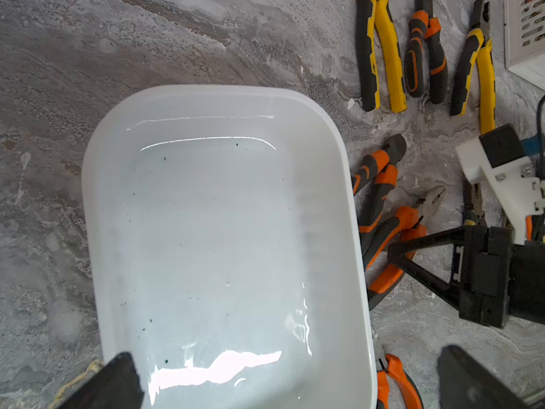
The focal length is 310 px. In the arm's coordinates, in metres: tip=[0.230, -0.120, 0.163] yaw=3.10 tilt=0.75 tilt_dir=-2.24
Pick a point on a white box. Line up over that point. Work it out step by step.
White box: pixel (217, 238)
Spot straight below the gripper: (190, 282)
Gap right in the picture ≈ 0.018 m
Gap up in the picture ≈ 0.029 m
Picture right, in the arm's axes = (cos(yaw), sin(yaw)) = (cos(3.10), sin(3.10)) = (-0.999, 0.042)
Picture up, in the arm's axes = (-sin(yaw), cos(yaw)) = (-0.042, -0.999)
Move = gap right × picture right + gap up × picture up = 0.018 × (-0.999, 0.042) + 0.029 × (-0.042, -0.999) = (-0.019, -0.028) m
New position = tip + move = (0.230, -0.120) + (-0.019, -0.028) = (0.211, -0.148) m
Distance to move = √((-0.019)² + (-0.028)²) = 0.034 m
Lined up to begin with (within 0.02 m)? 0.034 ≥ 0.02, so no
